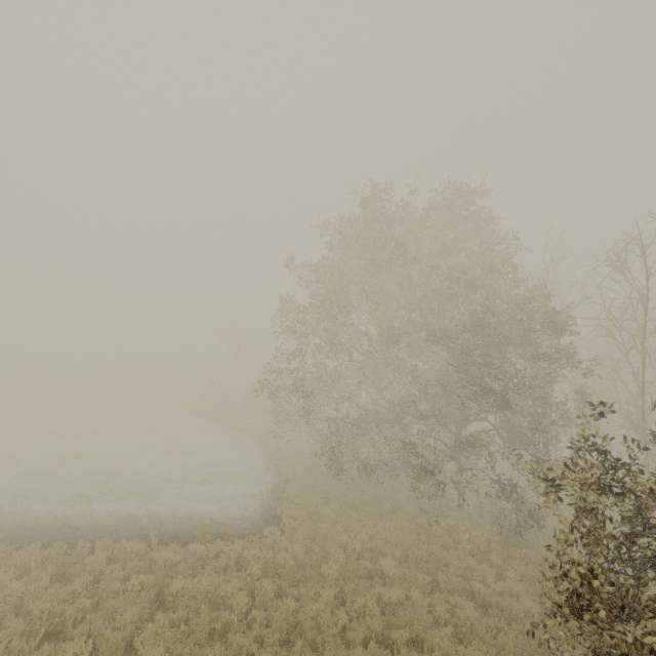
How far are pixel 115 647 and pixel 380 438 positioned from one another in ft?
37.2

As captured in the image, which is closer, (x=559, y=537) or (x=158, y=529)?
(x=559, y=537)

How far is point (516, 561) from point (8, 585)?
14253 millimetres

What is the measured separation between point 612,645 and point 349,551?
8.00m

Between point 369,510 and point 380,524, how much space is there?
87 centimetres

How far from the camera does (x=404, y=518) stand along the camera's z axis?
1427cm

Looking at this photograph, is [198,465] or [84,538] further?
[198,465]

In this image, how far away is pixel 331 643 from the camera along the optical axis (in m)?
6.57

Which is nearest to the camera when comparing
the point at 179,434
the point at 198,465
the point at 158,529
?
the point at 158,529

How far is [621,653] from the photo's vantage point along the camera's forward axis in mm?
4441

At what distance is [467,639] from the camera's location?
7.50 metres

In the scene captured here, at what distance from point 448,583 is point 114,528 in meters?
10.5

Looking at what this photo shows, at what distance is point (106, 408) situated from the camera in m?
33.0

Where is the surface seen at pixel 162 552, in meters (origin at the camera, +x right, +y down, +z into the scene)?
(-4.28, 5.82, 8.48)

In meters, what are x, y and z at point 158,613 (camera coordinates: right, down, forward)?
(-3.56, 5.98, 6.88)

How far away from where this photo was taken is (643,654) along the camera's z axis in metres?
4.33

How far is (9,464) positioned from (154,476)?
6.35 meters

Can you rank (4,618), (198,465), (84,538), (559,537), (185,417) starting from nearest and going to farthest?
(559,537)
(4,618)
(84,538)
(198,465)
(185,417)

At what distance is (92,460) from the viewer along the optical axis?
17.5 metres

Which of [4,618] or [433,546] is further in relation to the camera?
[433,546]

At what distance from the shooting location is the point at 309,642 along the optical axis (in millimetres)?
6445
